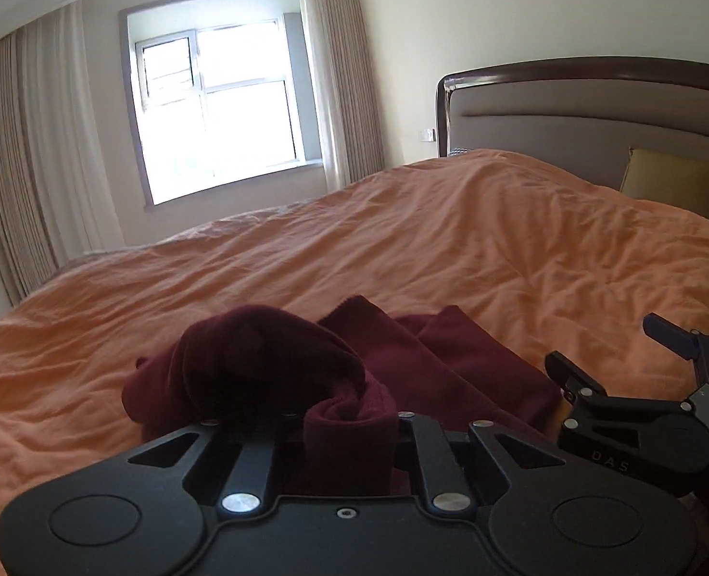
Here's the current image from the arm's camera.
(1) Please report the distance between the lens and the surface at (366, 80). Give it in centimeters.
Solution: 254.6 centimeters
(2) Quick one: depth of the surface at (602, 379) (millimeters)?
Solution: 231 millimeters
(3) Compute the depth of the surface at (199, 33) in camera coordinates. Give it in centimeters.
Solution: 257.2 centimeters
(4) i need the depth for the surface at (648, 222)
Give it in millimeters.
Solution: 481 millimeters
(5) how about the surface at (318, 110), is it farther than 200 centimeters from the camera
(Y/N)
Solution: Y
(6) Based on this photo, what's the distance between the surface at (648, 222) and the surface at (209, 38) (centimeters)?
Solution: 365.7 centimeters
